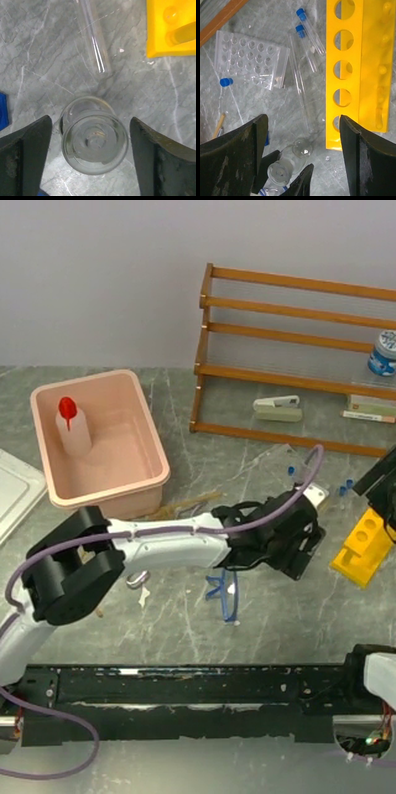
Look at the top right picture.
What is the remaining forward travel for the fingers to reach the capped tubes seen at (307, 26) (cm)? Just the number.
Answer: 19.6
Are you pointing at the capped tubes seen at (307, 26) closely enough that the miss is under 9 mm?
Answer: no
